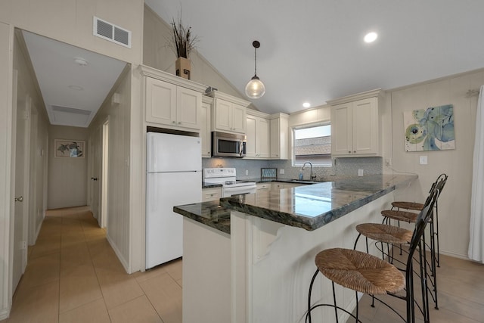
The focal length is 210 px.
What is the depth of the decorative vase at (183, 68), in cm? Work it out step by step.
Edge pixels: (183, 57), (183, 78)
Physical size ≈ 29.1 cm
Size in the image = 78 - 57 = 21 px
Depth = focal length · physical size / size in the image = 210 · 29.1 / 21 = 291.0 cm
